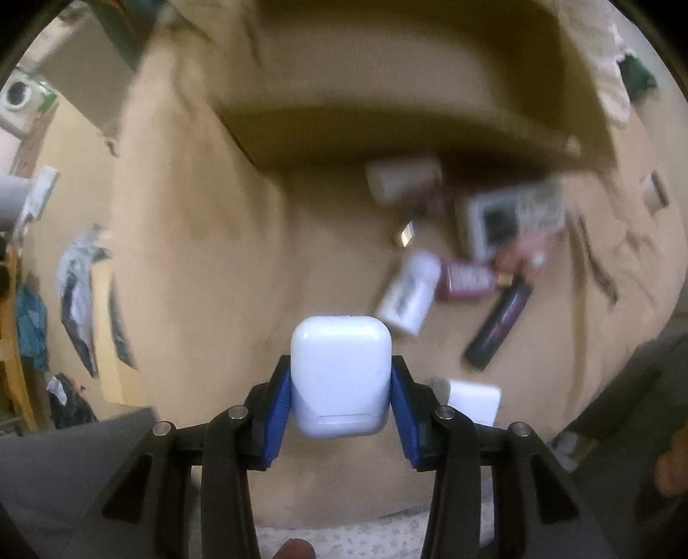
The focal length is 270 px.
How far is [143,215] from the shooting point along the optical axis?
0.496 feet

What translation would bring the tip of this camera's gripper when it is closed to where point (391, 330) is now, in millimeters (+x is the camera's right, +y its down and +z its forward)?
(31, -12, 26)

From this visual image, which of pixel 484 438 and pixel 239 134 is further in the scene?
pixel 239 134

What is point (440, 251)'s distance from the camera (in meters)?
0.164

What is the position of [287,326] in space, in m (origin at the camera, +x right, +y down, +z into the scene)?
(-0.031, 0.020, 0.151)

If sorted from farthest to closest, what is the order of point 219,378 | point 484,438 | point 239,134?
point 219,378, point 239,134, point 484,438

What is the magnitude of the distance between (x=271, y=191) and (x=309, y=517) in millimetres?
230

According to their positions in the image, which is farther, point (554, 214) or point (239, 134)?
point (554, 214)

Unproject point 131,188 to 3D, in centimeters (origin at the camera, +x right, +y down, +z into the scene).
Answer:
(-17.1, -8.5, 15.4)

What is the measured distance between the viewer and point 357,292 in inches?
6.17

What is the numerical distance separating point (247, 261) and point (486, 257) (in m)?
0.158

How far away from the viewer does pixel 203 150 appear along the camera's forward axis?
0.157 metres

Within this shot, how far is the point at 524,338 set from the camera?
6.47 inches

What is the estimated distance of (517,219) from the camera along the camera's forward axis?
156mm

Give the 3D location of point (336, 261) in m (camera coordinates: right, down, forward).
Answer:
(-0.003, -0.018, 0.157)

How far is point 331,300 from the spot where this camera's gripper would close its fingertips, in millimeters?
39

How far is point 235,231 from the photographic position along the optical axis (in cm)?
15.4

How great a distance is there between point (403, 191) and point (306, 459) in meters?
0.181

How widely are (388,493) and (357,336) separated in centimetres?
13.7

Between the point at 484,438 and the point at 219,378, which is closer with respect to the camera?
the point at 484,438

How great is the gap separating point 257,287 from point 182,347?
0.212 ft

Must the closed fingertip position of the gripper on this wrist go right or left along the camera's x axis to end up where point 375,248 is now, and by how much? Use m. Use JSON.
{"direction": "right", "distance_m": 0.021}

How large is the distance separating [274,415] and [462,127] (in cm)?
15.3

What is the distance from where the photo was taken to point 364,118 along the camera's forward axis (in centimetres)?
10.5

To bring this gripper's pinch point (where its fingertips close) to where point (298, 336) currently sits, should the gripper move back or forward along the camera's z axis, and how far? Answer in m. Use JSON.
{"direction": "back", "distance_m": 0.032}

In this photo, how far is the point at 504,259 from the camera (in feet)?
0.525

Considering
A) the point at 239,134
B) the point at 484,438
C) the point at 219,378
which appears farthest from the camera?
the point at 219,378
